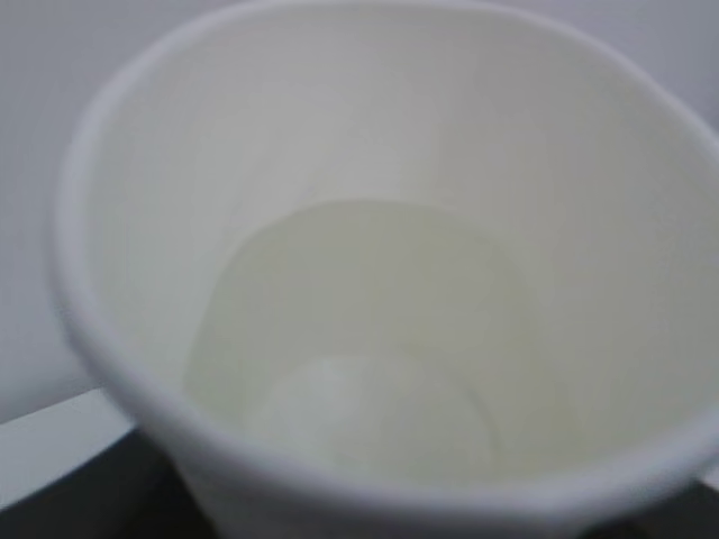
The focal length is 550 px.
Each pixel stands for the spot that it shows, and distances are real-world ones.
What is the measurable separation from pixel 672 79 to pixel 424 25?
2.001ft

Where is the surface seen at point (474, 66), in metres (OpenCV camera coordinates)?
(0.022, -0.036, 0.107)

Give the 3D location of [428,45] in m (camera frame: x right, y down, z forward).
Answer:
(0.013, -0.040, 0.107)

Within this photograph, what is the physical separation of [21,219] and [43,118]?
6.0 cm

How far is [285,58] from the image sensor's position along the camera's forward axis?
10.4 centimetres

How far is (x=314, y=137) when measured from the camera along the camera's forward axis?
0.384 ft

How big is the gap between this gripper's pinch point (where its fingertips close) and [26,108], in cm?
26.1

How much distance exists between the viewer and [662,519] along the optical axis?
63mm

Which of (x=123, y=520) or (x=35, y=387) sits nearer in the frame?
(x=123, y=520)

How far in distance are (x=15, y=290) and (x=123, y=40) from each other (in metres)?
0.160

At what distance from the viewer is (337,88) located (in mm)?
112

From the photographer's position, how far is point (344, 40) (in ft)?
0.349

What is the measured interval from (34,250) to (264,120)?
278 millimetres

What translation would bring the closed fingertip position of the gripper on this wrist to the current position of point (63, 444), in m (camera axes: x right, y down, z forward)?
(-0.178, 0.083, 0.211)

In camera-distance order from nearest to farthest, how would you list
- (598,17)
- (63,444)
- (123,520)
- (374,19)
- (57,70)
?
(123,520)
(374,19)
(57,70)
(63,444)
(598,17)

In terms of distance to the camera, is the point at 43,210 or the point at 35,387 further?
the point at 35,387

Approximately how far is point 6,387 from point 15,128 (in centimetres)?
17.5

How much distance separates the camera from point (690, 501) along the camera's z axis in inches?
2.65

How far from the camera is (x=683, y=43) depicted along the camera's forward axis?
57.5cm

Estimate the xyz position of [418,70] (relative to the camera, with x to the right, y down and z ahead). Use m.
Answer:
(0.012, -0.036, 0.110)

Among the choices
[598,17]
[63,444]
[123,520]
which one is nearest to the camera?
[123,520]

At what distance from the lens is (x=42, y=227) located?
322mm

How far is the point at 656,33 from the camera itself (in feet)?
1.775

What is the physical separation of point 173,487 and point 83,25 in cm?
27.8

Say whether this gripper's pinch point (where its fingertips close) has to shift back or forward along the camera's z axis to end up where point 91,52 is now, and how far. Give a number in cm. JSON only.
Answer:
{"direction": "forward", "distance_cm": 16.9}

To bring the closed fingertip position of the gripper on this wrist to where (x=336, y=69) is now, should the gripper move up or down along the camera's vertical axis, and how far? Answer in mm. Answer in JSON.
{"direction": "up", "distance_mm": 68}
